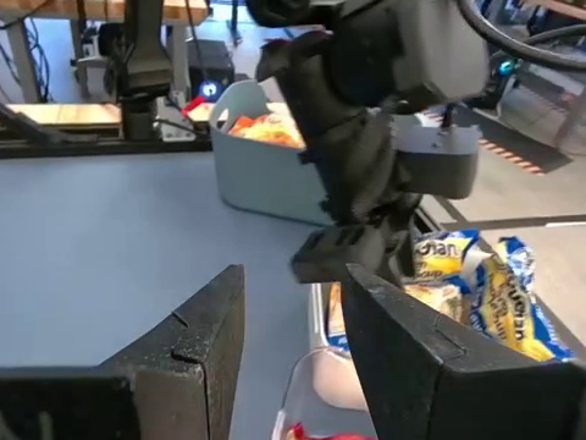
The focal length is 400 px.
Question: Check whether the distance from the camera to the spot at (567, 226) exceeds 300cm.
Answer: no

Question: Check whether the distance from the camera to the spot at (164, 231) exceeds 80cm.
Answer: no

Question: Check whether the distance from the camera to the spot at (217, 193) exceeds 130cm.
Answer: no

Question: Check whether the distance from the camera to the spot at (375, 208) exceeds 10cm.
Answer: yes

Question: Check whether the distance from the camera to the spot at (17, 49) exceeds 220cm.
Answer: no

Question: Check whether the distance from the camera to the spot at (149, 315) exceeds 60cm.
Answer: no

